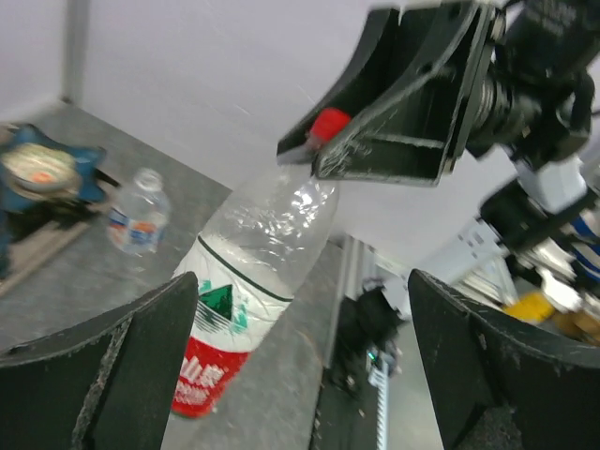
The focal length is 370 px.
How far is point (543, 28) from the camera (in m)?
0.234
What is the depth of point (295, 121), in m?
0.784
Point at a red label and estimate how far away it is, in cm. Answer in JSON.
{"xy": [209, 367], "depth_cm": 18.9}
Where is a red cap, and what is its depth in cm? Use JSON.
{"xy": [330, 122], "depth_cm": 20.4}
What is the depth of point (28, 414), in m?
0.059
